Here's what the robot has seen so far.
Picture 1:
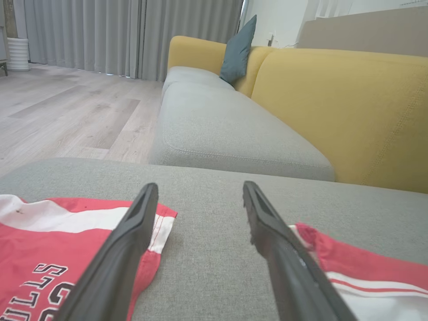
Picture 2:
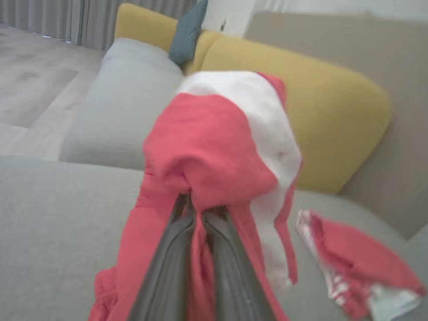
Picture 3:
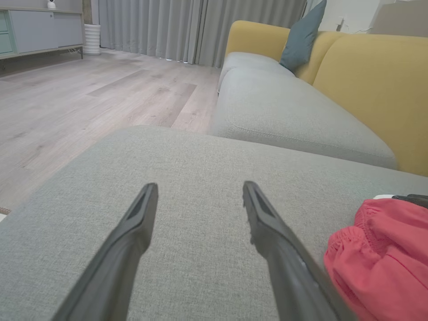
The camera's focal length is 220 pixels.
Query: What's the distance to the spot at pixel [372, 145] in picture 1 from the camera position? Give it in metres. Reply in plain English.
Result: About 0.64 metres.
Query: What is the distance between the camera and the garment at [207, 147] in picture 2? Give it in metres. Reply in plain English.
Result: Estimated at 0.08 metres.
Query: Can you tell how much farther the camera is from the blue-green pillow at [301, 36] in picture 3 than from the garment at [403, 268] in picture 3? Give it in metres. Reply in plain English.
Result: 1.55 metres farther.
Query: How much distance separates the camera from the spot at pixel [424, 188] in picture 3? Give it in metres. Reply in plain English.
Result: 0.42 metres from the camera.
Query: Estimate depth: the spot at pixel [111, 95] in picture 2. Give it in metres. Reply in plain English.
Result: 0.72 metres.
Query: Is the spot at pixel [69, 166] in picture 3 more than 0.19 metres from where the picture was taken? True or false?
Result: True
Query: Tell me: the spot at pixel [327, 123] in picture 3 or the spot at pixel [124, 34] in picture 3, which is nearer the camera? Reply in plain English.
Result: The spot at pixel [327, 123] in picture 3 is the nearer one.
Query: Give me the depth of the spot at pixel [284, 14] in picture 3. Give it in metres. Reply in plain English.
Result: I'd say 3.21 metres.
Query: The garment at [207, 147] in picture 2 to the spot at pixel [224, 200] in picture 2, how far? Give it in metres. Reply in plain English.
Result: They're about 0.02 metres apart.
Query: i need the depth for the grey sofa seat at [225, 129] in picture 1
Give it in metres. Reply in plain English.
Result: Looks like 0.69 metres.
